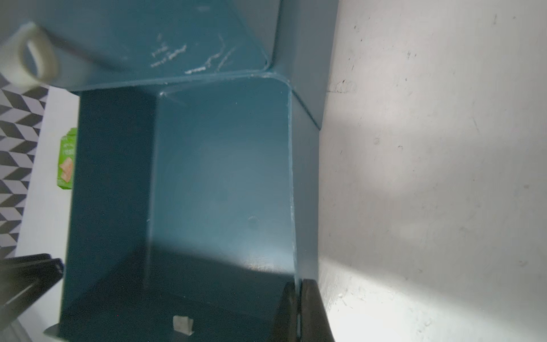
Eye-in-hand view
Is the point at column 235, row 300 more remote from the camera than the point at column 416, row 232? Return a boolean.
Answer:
true
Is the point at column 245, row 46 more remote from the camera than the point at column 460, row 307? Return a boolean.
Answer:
false
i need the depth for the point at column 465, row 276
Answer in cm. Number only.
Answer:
11.0
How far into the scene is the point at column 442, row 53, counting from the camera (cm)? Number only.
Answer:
12.0
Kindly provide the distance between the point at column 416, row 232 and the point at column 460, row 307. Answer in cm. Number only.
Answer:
4.3
